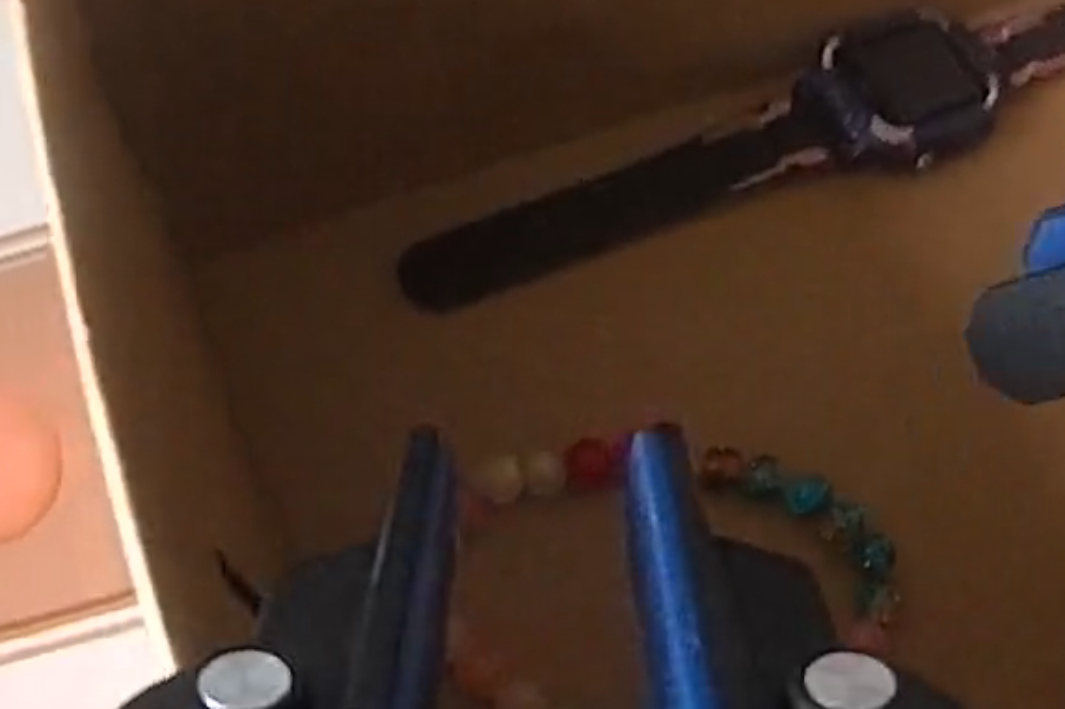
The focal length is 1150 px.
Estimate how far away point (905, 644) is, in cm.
21.3
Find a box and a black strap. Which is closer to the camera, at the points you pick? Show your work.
Box: pixel (373, 21), depth ≈ 22.9 cm
Black strap: pixel (684, 179), depth ≈ 27.1 cm
Compare the depths: 22.9 < 27.1
Closer to the camera: box
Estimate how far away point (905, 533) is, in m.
0.227
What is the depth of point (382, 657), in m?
0.083
